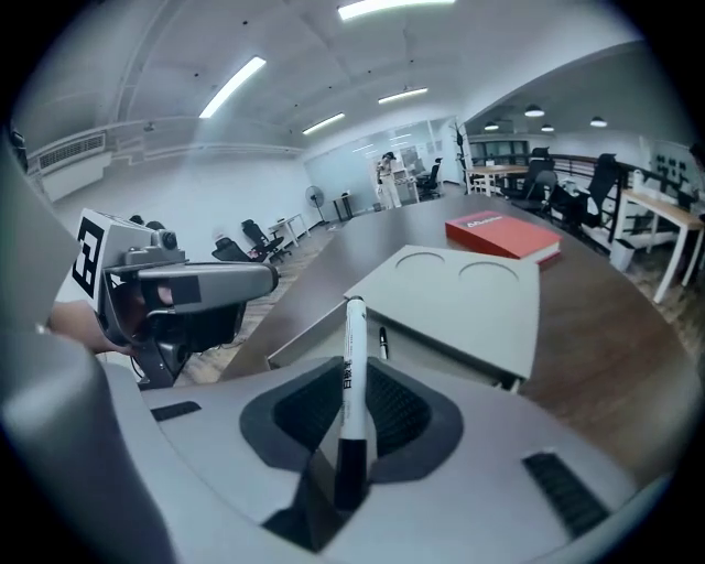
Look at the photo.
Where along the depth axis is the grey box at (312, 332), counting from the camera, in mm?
235 millimetres
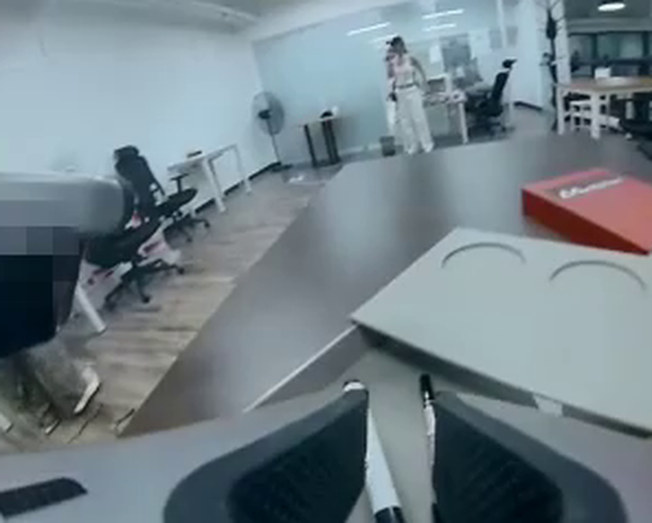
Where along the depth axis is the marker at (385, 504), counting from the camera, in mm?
161 millimetres
